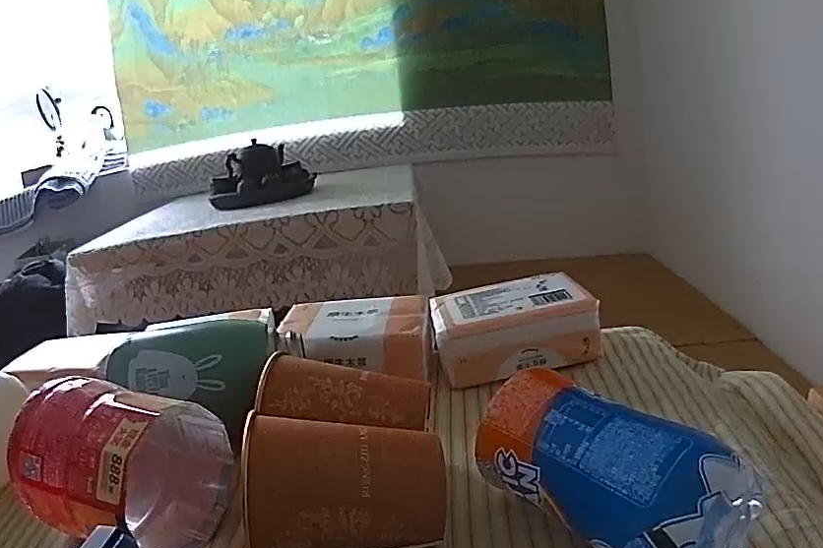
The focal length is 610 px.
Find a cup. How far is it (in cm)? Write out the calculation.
Pixel: (328, 489)
Edge pixels: (243, 490), (446, 486)
Size in the image = √((446 − 243)² + (490 − 486)²) = 203 px
Real size ≈ 8.5 cm
Distance from the camera = focal length × real size ÷ size in the image = 610 × 8.5 ÷ 203 = 25.5 cm
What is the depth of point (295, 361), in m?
0.322
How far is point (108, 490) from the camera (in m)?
0.242
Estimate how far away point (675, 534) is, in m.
0.191
